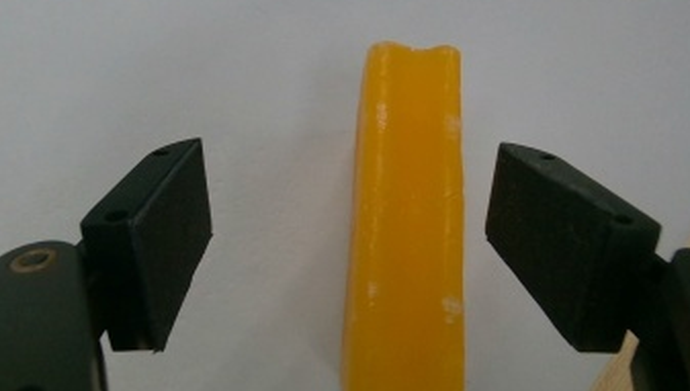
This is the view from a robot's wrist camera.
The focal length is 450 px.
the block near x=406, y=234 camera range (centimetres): 12.7
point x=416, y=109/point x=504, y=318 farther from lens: point x=504, y=318
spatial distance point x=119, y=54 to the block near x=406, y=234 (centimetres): 17.0
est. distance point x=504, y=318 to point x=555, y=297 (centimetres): 10.1
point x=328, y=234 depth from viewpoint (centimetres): 18.8
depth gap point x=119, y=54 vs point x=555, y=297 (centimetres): 12.0
